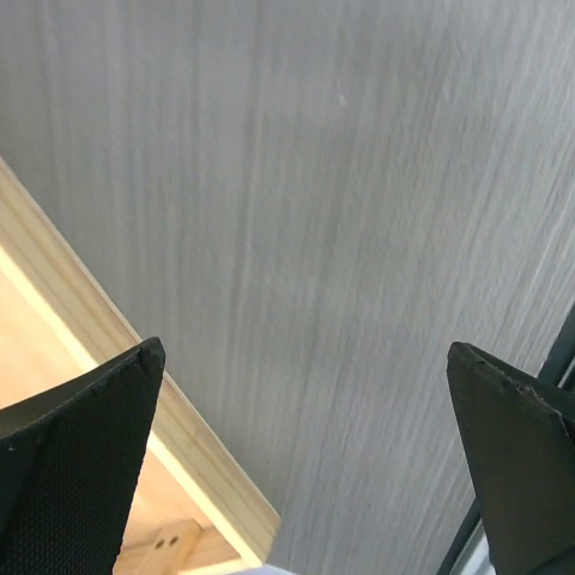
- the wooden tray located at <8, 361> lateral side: left
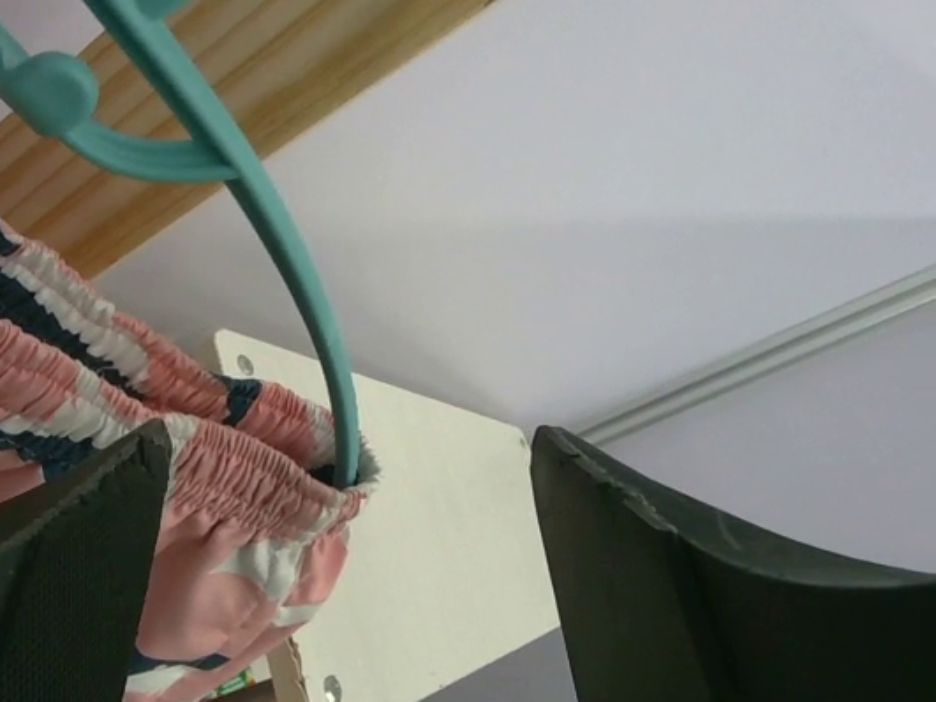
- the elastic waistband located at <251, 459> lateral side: left
